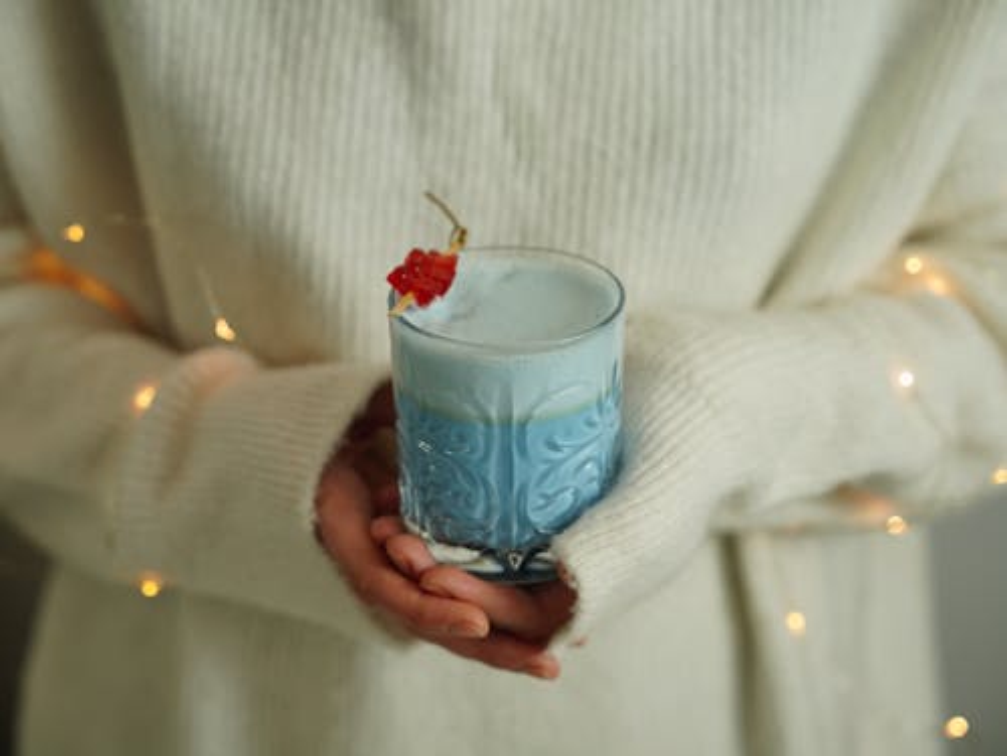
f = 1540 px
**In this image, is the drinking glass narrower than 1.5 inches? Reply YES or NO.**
NO

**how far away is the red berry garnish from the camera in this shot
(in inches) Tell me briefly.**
Relative to the camera, the red berry garnish sits at a depth of 20.4 inches.

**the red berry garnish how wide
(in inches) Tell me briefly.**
The width of the red berry garnish is 0.9 inches.

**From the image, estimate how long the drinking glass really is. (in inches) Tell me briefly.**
The span of the drinking glass along its longest direction is 4.5 inches.

